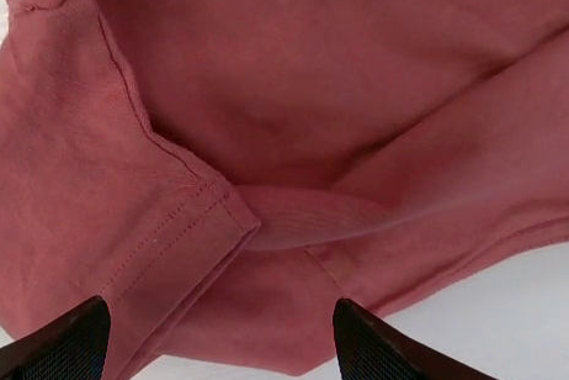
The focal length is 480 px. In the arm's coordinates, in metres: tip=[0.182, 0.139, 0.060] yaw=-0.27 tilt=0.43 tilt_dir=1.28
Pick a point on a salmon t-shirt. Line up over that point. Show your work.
Salmon t-shirt: pixel (223, 144)
Spot straight below the gripper: (218, 288)
Error right in the image ≈ 0.002 m
Error up in the image ≈ 0.041 m
Image right, in the arm's axes = (cos(yaw), sin(yaw)) = (cos(-0.27), sin(-0.27)) = (0.964, -0.267)
Image up, in the arm's axes = (-sin(yaw), cos(yaw)) = (0.267, 0.964)
Move = error right · image right + error up · image up = 0.002 · (0.964, -0.267) + 0.041 · (0.267, 0.964) = (0.013, 0.039) m
Goal = tip + move = (0.182, 0.139) + (0.013, 0.039) = (0.195, 0.178) m
Length of the move = √(0.013² + 0.039²) = 0.041 m
Lined up before the move (within 0.02 m)? 0.041 ≥ 0.02, so no
